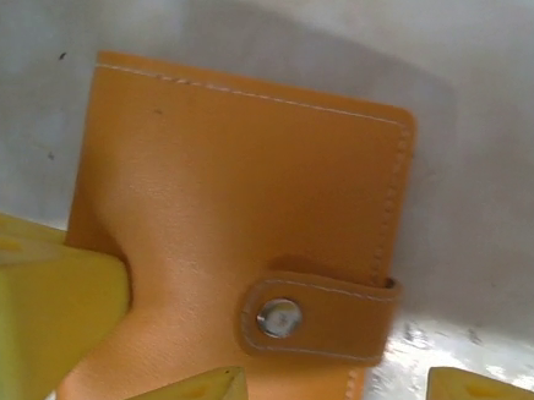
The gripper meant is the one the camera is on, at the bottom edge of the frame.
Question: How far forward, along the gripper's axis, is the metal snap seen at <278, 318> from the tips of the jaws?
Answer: about 0.022 meters

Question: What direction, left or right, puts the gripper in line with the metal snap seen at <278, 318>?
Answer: left

